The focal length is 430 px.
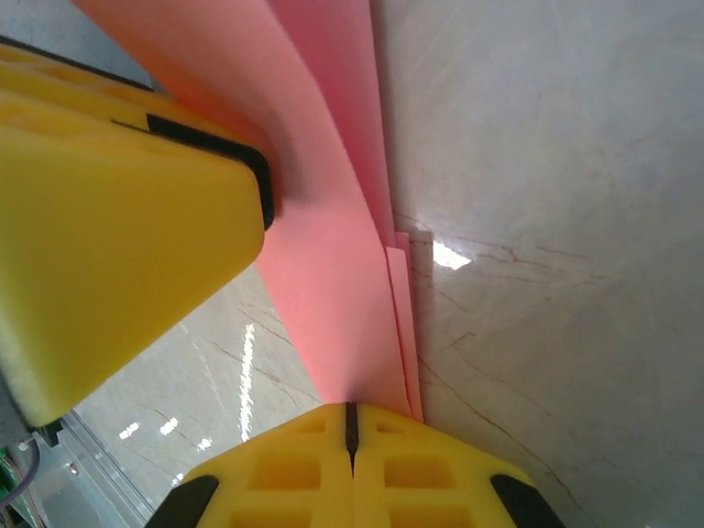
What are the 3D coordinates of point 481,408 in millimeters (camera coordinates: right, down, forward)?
(23, 24, 73)

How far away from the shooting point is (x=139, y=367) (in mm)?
173

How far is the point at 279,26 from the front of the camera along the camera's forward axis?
67mm

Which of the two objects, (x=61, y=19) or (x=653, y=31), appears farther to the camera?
(x=61, y=19)

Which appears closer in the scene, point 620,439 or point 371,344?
point 620,439

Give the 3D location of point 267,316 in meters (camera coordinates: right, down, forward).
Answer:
(-0.019, 0.012, 0.103)

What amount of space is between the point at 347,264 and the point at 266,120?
0.096 ft

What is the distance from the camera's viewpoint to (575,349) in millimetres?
59

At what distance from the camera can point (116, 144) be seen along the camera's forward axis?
53 mm

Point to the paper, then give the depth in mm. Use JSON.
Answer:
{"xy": [331, 276], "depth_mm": 82}

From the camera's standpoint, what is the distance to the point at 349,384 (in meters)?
0.090

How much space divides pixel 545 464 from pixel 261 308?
67 millimetres

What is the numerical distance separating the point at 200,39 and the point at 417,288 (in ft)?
0.201

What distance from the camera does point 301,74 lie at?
6.8 cm

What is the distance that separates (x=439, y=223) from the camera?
0.216 feet

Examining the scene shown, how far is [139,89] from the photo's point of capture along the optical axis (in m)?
0.086

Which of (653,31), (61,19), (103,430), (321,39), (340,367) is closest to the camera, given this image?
(653,31)
